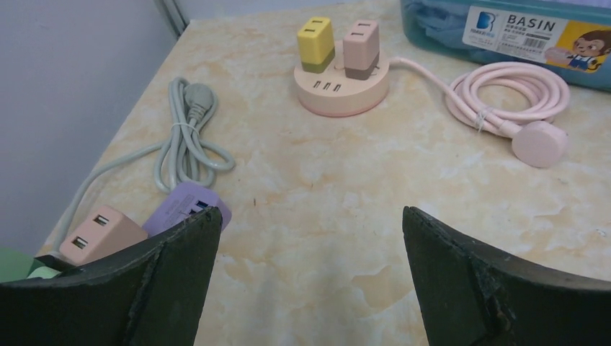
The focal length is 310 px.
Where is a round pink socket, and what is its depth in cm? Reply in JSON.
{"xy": [540, 143], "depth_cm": 25.1}
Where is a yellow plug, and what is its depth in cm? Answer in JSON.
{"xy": [315, 35], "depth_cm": 31.8}
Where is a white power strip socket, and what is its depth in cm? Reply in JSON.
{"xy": [333, 95], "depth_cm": 32.4}
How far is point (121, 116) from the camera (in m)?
0.457
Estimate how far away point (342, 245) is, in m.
0.252
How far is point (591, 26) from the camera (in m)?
0.259
